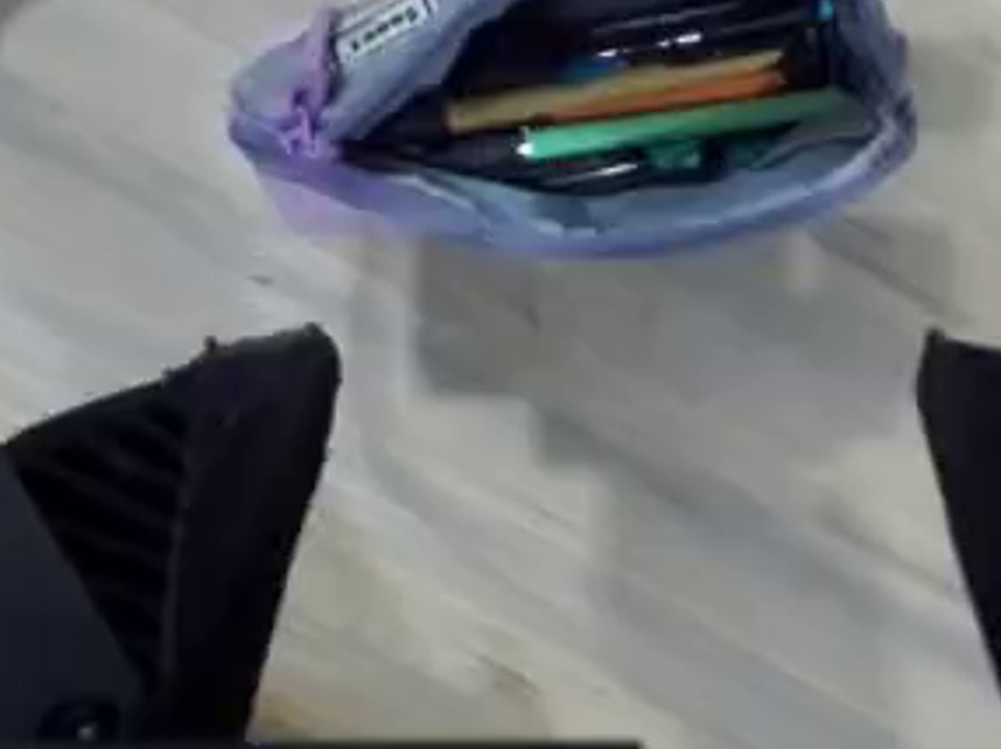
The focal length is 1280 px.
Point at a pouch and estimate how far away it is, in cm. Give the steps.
Position in the image: (334, 82)
Opposite edges: (231, 127), (903, 54)
Apparent span = sqrt((903 - 231)^2 + (127 - 54)^2) = 676 px
True span ≈ 21.3 cm
Distance from the camera = focal length * true span / apparent span = 1280 * 21.3 / 676 = 40.3 cm
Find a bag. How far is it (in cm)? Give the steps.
Position in the image: (635, 1)
Opposite edges: (231, 128), (903, 55)
Apparent span = sqrt((903 - 231)^2 + (128 - 55)^2) = 676 px
True span ≈ 21.3 cm
Distance from the camera = focal length * true span / apparent span = 1280 * 21.3 / 676 = 40.3 cm
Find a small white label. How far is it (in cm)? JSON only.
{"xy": [404, 12], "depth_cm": 39.6}
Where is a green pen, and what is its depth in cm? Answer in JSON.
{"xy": [614, 134], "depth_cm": 42.1}
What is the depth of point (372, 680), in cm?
48.4
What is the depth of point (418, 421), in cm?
47.0
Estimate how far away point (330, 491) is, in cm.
47.2
